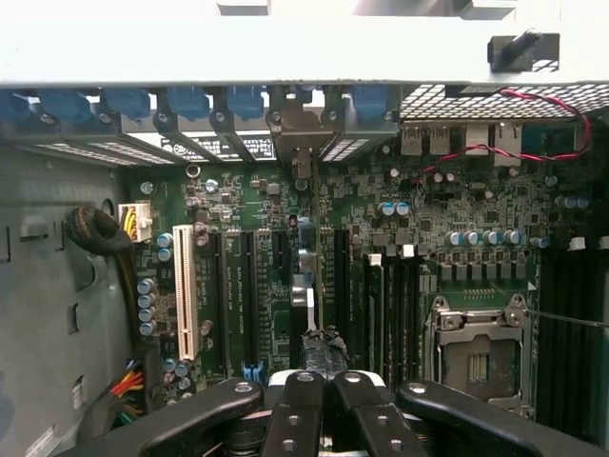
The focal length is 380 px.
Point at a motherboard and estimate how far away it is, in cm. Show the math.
Location: (398, 257)
Opposite edges: (137, 260), (539, 274)
Span in the image = sqrt((539 - 137)^2 + (274 - 260)^2) = 402 px
Actual span ≈ 27.4 cm
Distance = focal length * actual span / span in the image = 380 * 27.4 / 402 = 25.9 cm
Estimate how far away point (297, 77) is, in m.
0.096
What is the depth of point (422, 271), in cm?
25.4
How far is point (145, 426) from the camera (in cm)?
8.2
